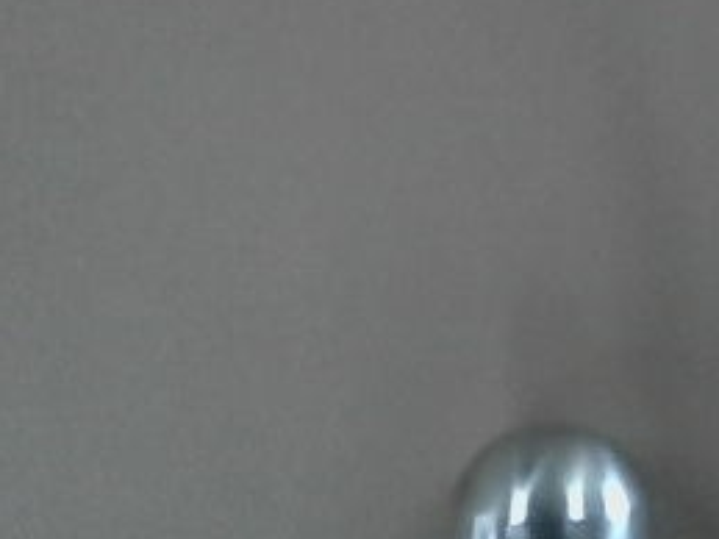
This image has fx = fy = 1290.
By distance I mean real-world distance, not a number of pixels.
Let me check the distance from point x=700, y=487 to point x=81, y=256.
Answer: That's roughly 93 millimeters.
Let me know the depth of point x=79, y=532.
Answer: Roughly 184 millimeters from the viewpoint.
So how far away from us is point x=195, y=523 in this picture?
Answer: Looks like 183 millimeters.
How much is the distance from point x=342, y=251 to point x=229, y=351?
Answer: The distance is about 21 millimeters.
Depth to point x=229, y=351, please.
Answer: The camera is 184 millimeters from point x=229, y=351.
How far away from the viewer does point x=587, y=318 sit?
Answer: 179 millimeters from the camera.
